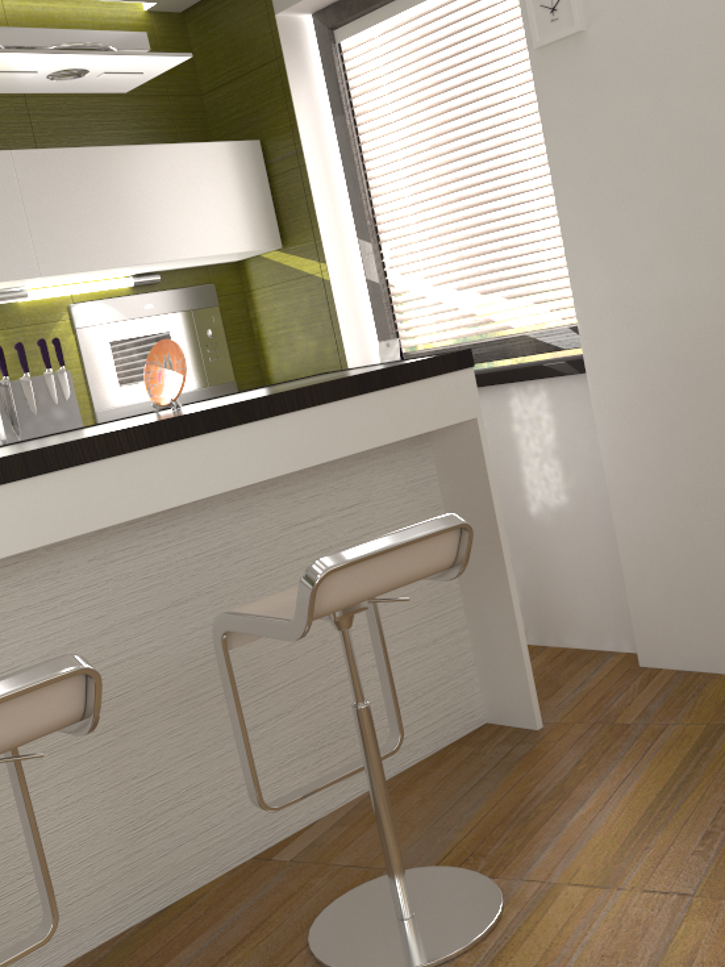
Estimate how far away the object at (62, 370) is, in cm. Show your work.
Edges: (53, 339), (68, 398)
Real span ~ 22.1 cm
Span in the image = sqrt((68 - 53)**2 + (398 - 339)**2) = 61 px
Focal length ~ 1170 px
Distance from the camera = focal length * real span / span in the image = 1170 * 22.1 / 61 = 423.9 cm
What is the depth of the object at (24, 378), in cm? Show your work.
Edges: (17, 342), (34, 414)
Real span ~ 25.9 cm
Span in the image = sqrt((34 - 17)**2 + (414 - 342)**2) = 74 px
Distance from the camera = focal length * real span / span in the image = 1170 * 25.9 / 74 = 409.5 cm
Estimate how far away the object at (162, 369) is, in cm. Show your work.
Edges: (168, 338), (160, 408)
Real span ~ 19.3 cm
Span in the image = sqrt((168 - 160)**2 + (408 - 338)**2) = 70 px
Distance from the camera = focal length * real span / span in the image = 1170 * 19.3 / 70 = 322.6 cm
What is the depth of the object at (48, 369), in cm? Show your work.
Edges: (40, 338), (55, 405)
Real span ~ 24.4 cm
Span in the image = sqrt((55 - 40)**2 + (405 - 338)**2) = 69 px
Distance from the camera = focal length * real span / span in the image = 1170 * 24.4 / 69 = 413.7 cm
